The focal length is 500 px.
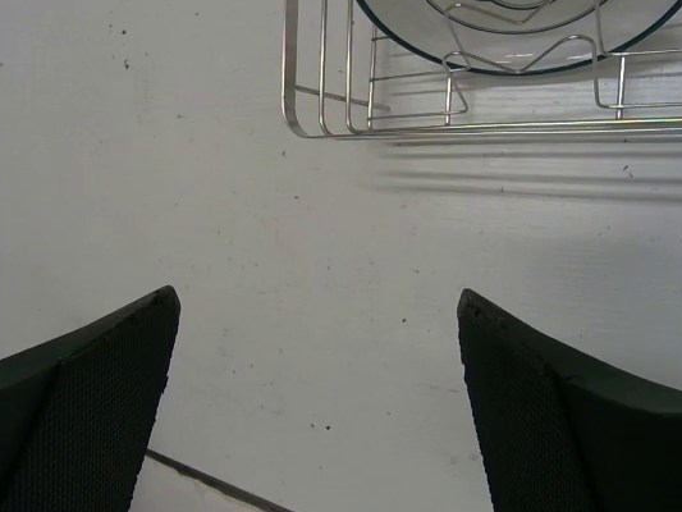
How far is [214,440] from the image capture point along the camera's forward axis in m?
0.54

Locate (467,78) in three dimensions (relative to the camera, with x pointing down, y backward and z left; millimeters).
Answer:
(-131, -367, -94)

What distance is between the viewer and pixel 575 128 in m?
0.33

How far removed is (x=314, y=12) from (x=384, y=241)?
211 mm

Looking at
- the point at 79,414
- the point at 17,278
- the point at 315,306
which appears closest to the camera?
the point at 79,414

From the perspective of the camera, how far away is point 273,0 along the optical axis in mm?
453

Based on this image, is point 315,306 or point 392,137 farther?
point 315,306

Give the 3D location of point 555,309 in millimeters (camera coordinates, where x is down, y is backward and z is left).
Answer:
(37, -349, -150)

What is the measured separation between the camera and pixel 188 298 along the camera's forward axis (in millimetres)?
540

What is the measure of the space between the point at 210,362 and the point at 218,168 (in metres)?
0.20

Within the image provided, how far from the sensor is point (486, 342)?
119 millimetres

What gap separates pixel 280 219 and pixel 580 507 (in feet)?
1.34

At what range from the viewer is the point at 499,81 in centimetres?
35.5

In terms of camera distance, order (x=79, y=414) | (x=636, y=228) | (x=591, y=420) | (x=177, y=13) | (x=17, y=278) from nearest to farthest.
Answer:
1. (x=591, y=420)
2. (x=79, y=414)
3. (x=636, y=228)
4. (x=177, y=13)
5. (x=17, y=278)

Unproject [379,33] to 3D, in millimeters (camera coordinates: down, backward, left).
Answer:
(-180, -401, -31)

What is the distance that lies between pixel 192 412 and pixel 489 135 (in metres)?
0.42

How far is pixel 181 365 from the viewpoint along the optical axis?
553 millimetres

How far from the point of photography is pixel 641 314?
0.32 m

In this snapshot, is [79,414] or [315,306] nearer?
[79,414]

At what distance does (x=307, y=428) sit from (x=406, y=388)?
0.11 m

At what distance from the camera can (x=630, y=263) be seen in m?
0.32

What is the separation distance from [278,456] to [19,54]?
25.17 inches

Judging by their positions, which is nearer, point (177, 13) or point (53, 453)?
point (53, 453)
